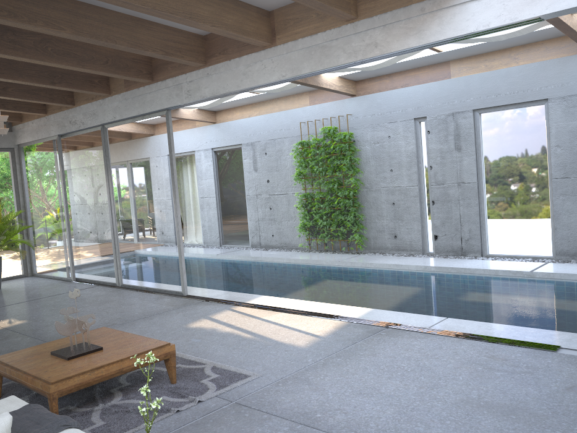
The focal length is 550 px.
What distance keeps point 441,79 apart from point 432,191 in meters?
1.95

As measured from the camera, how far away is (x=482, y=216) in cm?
926

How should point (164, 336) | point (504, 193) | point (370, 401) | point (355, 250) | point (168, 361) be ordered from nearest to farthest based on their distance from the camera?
point (370, 401) < point (168, 361) < point (164, 336) < point (504, 193) < point (355, 250)

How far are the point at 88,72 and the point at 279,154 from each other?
556cm

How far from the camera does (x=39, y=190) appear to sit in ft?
35.5

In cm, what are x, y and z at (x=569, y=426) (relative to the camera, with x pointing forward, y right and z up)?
(331, 168, -126)

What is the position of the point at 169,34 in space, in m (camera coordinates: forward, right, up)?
(6.59, -1.43, 2.19)

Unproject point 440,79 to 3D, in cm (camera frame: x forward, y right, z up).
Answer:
(955, 264, 239)

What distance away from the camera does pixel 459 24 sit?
15.7ft

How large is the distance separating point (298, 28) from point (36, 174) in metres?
7.19

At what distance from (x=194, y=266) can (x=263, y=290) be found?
335 cm

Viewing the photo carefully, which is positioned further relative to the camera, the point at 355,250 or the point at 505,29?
the point at 355,250

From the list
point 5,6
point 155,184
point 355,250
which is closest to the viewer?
point 5,6

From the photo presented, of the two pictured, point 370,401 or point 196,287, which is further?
point 196,287

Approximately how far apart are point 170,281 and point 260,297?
158cm

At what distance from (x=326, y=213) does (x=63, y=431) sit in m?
8.88

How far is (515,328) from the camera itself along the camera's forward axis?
5296mm

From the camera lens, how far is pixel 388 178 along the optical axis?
408 inches

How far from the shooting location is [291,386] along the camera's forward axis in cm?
429

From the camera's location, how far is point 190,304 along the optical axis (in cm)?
754

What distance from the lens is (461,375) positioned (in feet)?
13.9

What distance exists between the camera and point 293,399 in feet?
13.2

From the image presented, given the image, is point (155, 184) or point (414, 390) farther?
point (155, 184)
